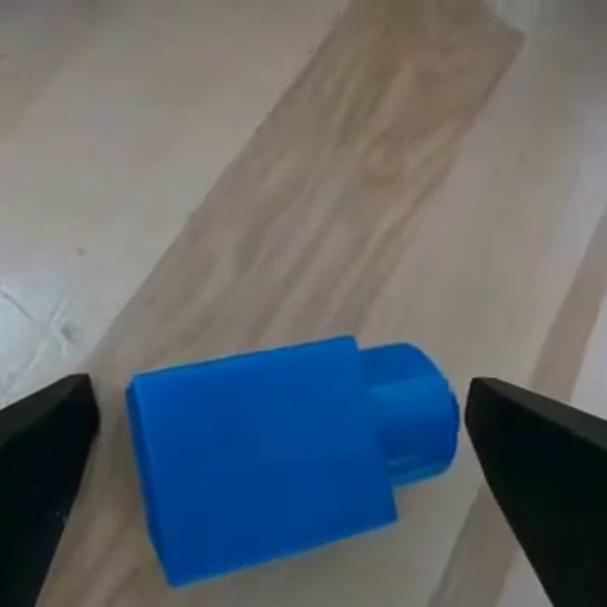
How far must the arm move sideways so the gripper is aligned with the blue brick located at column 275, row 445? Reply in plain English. The TCP must translate sideways to align with the blue brick located at column 275, row 445, by 0.004 m to the left.
